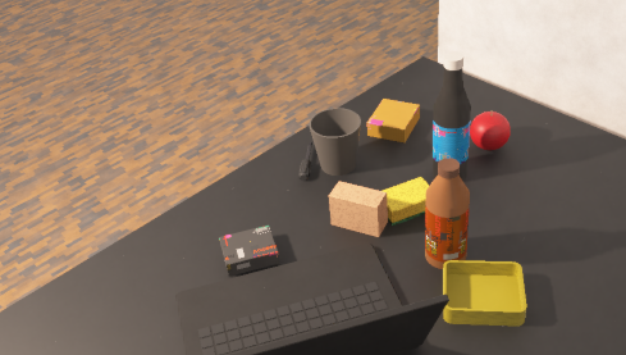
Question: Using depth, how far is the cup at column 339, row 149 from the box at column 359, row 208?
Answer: 14.4 cm

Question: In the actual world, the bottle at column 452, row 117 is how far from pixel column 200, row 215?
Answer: 44.8 cm

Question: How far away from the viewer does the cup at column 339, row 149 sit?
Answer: 127.0 cm

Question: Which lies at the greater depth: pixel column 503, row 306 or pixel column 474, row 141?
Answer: pixel column 474, row 141

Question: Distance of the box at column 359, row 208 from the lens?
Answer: 116.6 cm

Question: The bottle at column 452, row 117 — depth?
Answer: 118.7 cm

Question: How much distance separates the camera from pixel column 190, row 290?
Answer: 111.7 cm

